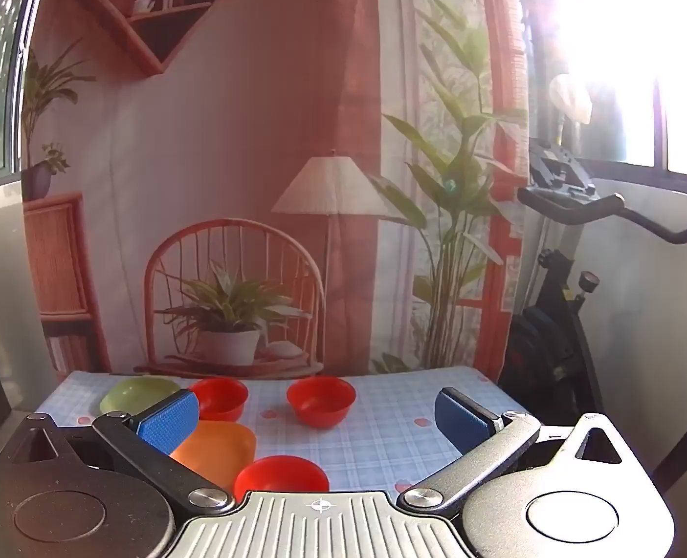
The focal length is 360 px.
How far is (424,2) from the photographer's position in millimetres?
669

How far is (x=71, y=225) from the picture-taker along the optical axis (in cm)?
67.1

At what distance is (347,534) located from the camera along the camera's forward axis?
0.05m

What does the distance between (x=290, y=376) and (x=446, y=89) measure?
785mm

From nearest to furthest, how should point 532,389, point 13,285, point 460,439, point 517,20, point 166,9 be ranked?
1. point 460,439
2. point 166,9
3. point 517,20
4. point 532,389
5. point 13,285

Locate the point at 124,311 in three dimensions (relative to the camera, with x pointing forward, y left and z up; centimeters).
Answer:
(75.7, 51.7, -7.2)

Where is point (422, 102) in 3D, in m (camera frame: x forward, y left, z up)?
(0.740, -0.181, 0.395)

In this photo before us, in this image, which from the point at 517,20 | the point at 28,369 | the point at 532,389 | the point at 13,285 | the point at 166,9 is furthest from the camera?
the point at 28,369

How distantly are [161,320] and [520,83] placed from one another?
1066mm

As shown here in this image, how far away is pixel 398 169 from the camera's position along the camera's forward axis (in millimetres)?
774

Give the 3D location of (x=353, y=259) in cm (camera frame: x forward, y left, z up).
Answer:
(81.8, -2.2, 4.4)

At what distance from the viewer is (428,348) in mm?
915

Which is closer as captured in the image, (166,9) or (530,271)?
(166,9)

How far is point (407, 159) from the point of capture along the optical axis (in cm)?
77.1

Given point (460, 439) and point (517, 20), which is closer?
point (460, 439)

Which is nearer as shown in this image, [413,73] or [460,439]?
[460,439]

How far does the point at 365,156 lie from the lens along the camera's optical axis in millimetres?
754

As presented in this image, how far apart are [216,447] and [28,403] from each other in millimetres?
1417

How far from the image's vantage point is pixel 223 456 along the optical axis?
0.50m

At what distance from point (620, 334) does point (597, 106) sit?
83.6 centimetres

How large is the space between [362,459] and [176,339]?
20.83 inches

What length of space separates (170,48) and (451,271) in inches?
32.70

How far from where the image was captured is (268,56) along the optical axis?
659 mm
